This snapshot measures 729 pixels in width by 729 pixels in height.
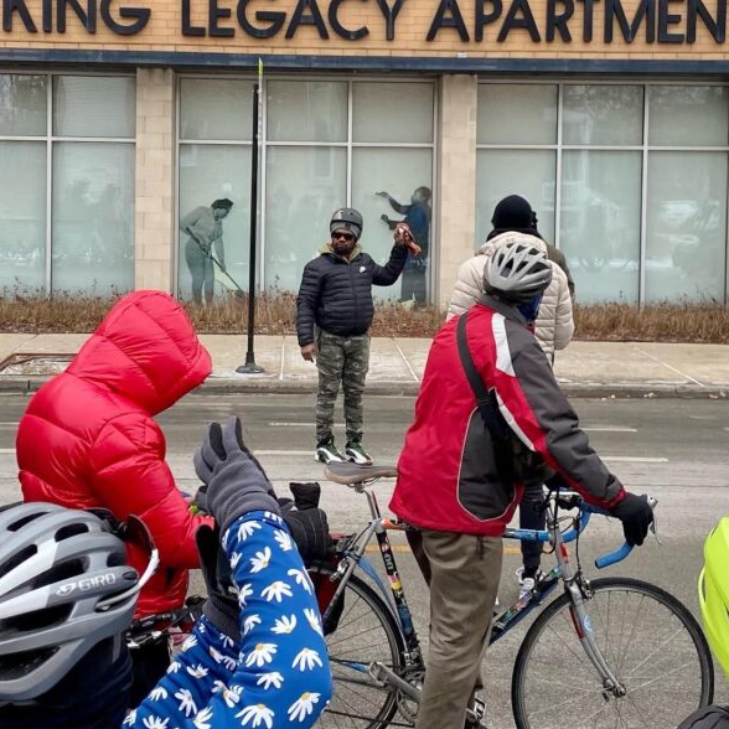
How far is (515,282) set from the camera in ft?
15.0

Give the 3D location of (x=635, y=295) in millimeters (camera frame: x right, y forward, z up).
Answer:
(4293, 22007, 1093)

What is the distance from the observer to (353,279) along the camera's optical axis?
11416mm

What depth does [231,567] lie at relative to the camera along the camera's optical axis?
7.86 ft

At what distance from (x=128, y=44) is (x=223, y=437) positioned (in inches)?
748

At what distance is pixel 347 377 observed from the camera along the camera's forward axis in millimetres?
11530

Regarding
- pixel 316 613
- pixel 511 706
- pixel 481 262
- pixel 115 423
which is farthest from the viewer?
pixel 481 262

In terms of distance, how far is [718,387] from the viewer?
624 inches

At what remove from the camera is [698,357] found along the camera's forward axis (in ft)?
59.4

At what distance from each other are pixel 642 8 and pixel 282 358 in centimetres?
822

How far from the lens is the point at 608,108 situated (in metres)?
21.7

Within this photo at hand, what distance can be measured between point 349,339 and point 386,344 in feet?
24.1

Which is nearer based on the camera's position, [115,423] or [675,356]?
[115,423]

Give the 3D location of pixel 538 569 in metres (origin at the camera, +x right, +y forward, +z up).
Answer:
(0.71, 5.68, -0.84)

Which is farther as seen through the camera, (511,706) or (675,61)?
(675,61)

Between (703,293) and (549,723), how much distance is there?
701 inches

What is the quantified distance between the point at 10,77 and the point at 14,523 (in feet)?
65.9

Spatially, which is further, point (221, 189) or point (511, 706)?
point (221, 189)

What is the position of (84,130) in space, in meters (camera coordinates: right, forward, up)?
(-4.36, 21.41, 3.65)

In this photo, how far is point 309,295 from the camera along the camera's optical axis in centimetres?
1139

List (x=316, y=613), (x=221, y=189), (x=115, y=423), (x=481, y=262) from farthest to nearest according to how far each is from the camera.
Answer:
(x=221, y=189)
(x=481, y=262)
(x=115, y=423)
(x=316, y=613)

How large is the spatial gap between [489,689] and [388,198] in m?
16.3

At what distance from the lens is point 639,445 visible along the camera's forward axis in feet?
39.8
